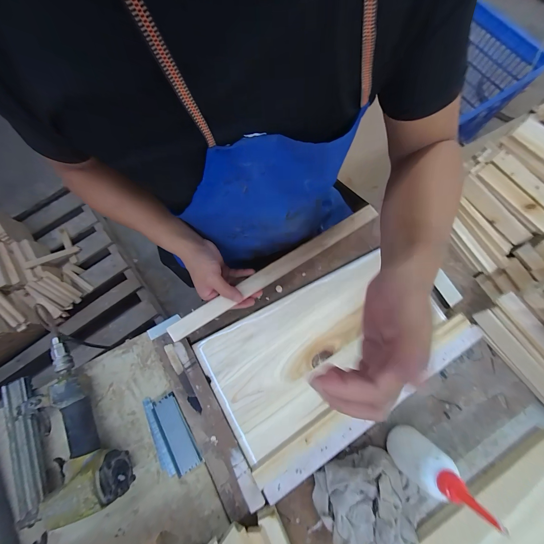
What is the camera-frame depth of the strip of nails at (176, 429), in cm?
38.6
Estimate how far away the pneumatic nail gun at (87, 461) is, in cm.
36.2
